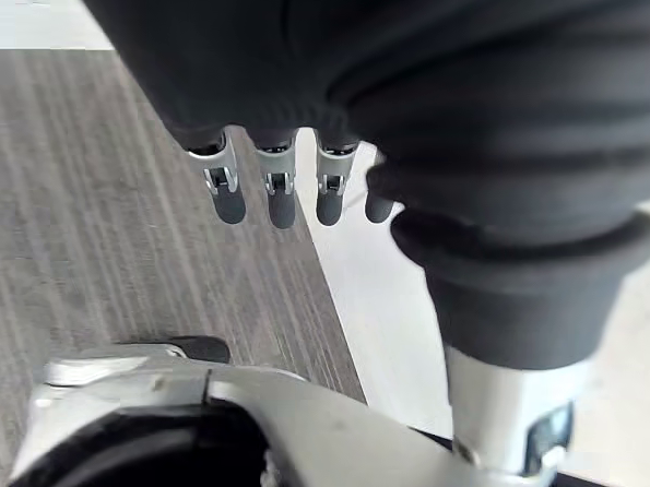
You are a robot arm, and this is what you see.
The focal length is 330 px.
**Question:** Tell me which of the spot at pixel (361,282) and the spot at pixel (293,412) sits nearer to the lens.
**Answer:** spot at pixel (293,412)

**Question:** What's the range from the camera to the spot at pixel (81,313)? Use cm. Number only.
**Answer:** 52.6

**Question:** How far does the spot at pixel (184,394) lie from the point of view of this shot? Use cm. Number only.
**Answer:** 8.8

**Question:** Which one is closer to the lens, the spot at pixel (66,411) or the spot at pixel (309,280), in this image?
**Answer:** spot at pixel (66,411)

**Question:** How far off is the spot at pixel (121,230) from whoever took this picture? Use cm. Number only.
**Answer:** 57.3

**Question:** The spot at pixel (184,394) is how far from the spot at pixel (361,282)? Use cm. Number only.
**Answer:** 54.1

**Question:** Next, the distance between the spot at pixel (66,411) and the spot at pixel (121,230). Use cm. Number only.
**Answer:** 57.4

